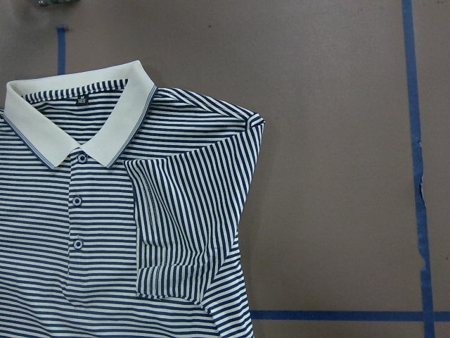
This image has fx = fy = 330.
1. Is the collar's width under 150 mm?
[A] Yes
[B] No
A
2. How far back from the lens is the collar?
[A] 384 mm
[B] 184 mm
A
